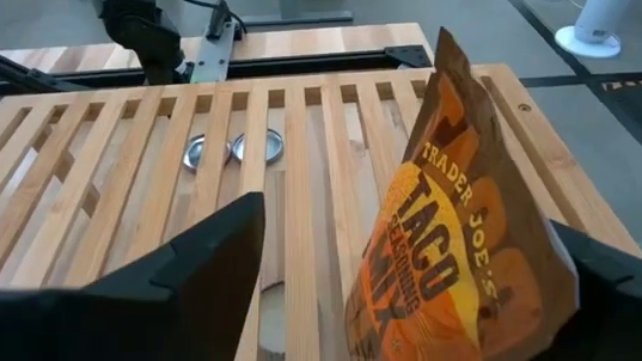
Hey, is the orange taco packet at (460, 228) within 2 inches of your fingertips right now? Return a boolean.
True
